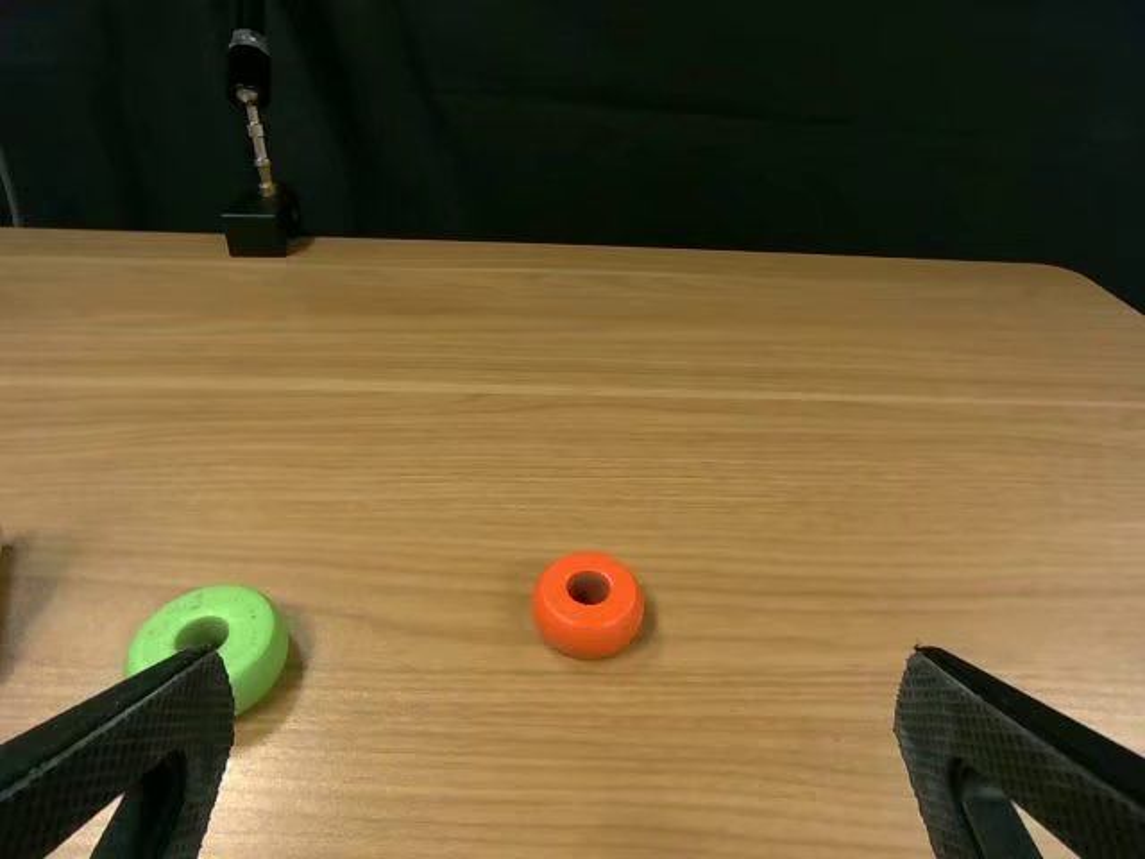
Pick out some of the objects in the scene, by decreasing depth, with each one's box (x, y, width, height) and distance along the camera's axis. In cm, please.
1. black stand: [222, 0, 80, 258], 54.7 cm
2. orange ring: [533, 551, 111, 108], 27.5 cm
3. green ring: [125, 585, 163, 131], 24.6 cm

